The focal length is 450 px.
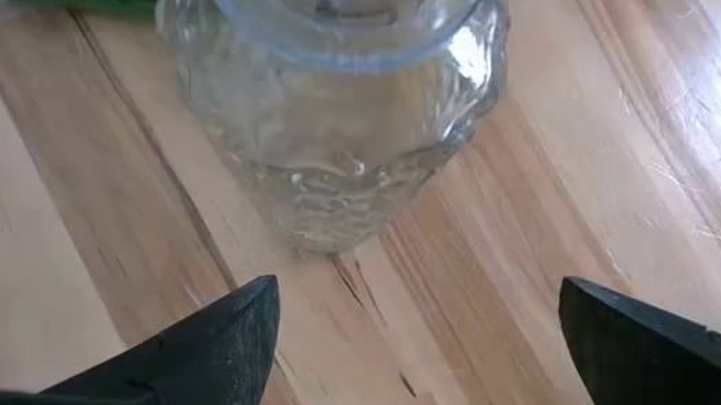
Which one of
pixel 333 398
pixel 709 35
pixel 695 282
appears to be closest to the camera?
pixel 333 398

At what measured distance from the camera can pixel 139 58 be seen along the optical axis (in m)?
0.19

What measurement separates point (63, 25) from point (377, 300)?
0.549 ft

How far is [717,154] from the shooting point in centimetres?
20.2

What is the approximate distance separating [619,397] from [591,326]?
1.4 cm

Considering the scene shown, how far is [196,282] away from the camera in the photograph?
0.17 metres

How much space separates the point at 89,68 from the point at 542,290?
0.20 meters

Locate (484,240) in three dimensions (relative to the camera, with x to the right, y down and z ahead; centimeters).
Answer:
(5.2, 1.6, 18.5)

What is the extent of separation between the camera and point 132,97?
0.18m

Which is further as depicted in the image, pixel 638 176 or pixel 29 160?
pixel 638 176

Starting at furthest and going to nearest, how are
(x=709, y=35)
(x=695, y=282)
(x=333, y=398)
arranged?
(x=709, y=35) → (x=695, y=282) → (x=333, y=398)

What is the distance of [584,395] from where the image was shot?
0.577ft

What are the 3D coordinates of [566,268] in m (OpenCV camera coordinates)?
(0.087, 0.028, 0.185)

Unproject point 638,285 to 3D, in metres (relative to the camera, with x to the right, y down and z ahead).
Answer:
(0.121, 0.036, 0.187)

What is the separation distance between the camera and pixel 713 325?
186 millimetres

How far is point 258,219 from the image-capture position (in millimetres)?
178

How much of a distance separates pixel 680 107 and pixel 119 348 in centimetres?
26.2

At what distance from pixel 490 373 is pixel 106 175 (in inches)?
6.64

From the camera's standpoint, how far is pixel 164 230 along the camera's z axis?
0.17 m

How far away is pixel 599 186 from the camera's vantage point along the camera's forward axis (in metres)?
0.19

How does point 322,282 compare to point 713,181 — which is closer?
point 322,282

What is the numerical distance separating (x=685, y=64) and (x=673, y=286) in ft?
0.35
